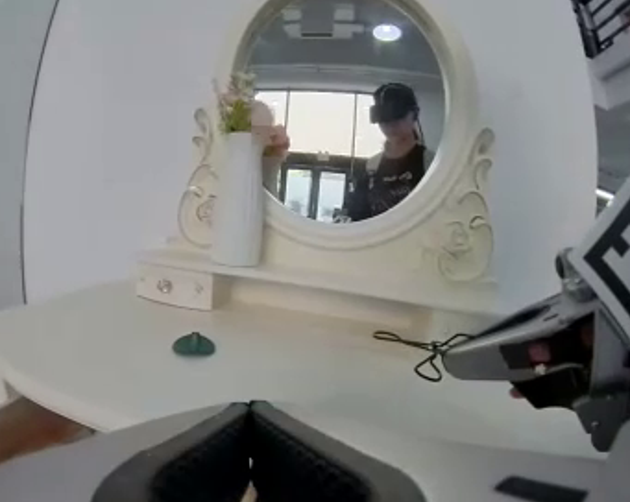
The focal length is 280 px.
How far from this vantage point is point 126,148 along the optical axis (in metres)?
0.598

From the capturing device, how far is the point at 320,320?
1.747 feet

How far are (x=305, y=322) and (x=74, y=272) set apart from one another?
718 millimetres

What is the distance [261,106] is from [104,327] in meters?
0.450

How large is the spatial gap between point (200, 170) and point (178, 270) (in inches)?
9.33

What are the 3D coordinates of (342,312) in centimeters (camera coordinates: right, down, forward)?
(5.9, 12.5, 56.9)

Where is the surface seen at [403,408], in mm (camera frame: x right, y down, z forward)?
(105, 171, 285)

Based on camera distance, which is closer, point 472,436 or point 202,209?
point 472,436

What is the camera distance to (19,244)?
25.29 inches

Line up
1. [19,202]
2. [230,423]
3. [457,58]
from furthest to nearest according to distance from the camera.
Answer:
[19,202]
[457,58]
[230,423]

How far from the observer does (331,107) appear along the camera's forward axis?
1.901 feet

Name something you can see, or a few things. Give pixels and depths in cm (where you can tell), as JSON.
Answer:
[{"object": "white vase", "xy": [239, 200], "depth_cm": 47.3}, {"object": "little drawer box", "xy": [176, 290], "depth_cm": 46.6}, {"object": "round mirror", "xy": [339, 113]}]

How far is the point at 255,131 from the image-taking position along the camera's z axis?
0.467 m

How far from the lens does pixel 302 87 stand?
0.577m

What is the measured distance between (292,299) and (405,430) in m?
0.363

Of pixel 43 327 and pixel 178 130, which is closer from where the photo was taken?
pixel 43 327

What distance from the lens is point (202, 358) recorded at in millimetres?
309

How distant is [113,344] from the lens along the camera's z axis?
0.946 feet
